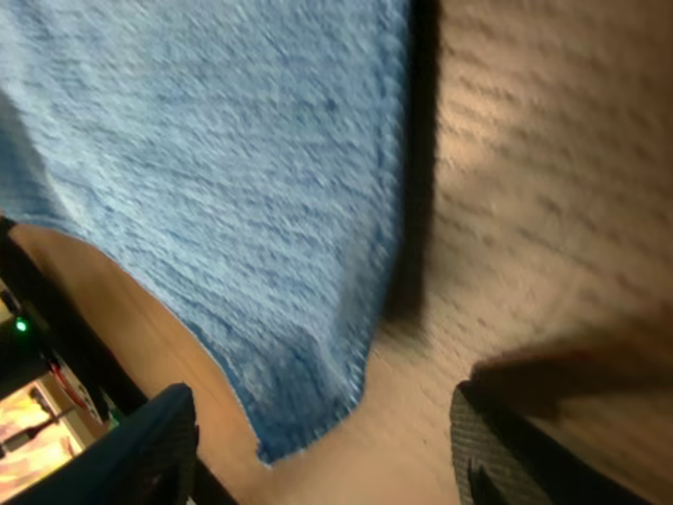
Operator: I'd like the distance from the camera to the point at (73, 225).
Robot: 9.2 in
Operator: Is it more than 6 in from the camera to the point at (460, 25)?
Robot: no
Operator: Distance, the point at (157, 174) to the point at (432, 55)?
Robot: 4.1 in
